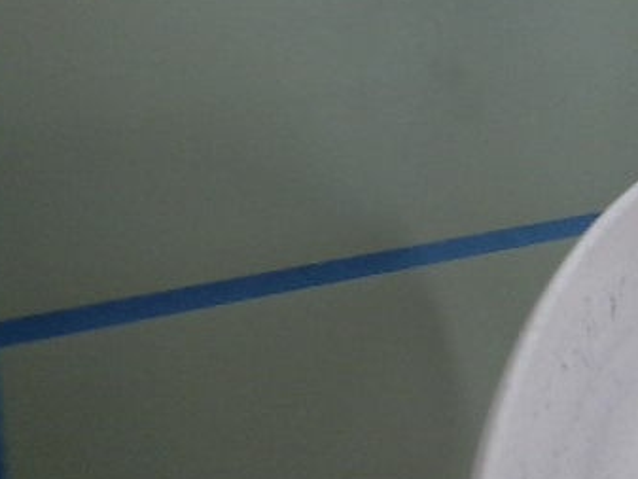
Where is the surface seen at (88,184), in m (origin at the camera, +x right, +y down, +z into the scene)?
(-0.094, -0.023, 0.371)

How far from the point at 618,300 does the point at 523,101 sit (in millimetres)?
255

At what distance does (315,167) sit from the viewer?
15.74 inches

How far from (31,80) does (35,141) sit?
2.7cm

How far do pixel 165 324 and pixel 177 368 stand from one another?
1.8 cm

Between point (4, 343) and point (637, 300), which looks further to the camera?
point (4, 343)

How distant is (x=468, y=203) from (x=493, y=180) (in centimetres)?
1.9

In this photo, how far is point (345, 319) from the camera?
0.384 m

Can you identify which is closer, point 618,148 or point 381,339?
point 381,339

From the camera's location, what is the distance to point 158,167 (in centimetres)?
38.1

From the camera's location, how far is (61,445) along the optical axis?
13.50 inches

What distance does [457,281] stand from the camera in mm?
403

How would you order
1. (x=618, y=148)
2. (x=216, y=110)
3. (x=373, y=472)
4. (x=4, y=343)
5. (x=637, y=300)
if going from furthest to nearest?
(x=618, y=148) > (x=216, y=110) > (x=373, y=472) > (x=4, y=343) > (x=637, y=300)

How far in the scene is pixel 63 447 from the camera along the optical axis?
0.343m

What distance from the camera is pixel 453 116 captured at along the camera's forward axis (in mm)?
427

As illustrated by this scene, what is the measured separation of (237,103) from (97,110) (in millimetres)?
60

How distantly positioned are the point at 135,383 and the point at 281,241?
3.26 inches

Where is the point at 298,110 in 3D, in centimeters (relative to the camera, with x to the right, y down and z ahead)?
(-1.0, -5.9, 40.5)

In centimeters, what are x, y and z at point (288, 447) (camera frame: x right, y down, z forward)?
(-1.2, 8.3, 36.4)

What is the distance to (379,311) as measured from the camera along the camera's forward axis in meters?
0.389

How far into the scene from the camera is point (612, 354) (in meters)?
0.204

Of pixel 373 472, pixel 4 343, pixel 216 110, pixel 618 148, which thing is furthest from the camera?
pixel 618 148

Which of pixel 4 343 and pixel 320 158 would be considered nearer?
pixel 4 343
